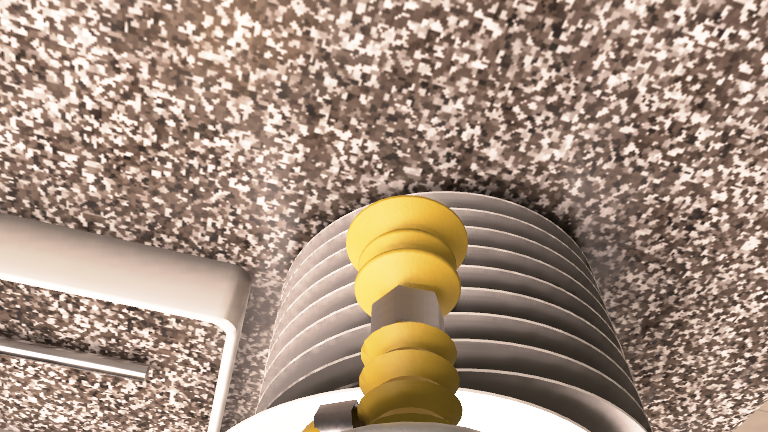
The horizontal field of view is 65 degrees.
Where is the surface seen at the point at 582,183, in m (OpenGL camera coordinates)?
(0.144, 0.024, -0.441)

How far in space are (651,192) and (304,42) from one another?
270mm

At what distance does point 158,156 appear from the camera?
43.4cm

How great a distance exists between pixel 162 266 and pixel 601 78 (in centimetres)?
34.7

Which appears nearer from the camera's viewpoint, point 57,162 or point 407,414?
point 407,414

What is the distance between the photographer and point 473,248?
0.38 metres

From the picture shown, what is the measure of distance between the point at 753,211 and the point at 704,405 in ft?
0.79

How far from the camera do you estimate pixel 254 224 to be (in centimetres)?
47.0

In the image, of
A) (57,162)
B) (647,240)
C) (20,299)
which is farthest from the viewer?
(20,299)

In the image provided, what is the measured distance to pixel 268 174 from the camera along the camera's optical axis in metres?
0.44

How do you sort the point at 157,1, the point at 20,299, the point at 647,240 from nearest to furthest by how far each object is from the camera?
the point at 157,1 → the point at 647,240 → the point at 20,299

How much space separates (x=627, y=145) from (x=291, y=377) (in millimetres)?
274

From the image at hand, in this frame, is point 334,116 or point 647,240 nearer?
point 334,116

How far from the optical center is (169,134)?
423mm

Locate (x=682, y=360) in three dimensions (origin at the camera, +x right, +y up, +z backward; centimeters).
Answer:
(27.4, -13.2, -55.6)

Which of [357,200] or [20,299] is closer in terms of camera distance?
[357,200]

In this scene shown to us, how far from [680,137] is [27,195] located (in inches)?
18.72

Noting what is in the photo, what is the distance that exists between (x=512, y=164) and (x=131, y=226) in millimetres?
295

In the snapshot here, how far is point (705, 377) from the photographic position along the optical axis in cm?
57.0

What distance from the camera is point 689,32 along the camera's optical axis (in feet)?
1.22

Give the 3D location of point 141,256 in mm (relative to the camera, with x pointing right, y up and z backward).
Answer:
(-189, -32, -473)

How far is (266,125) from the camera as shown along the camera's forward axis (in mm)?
417

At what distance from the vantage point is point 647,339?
0.54 m
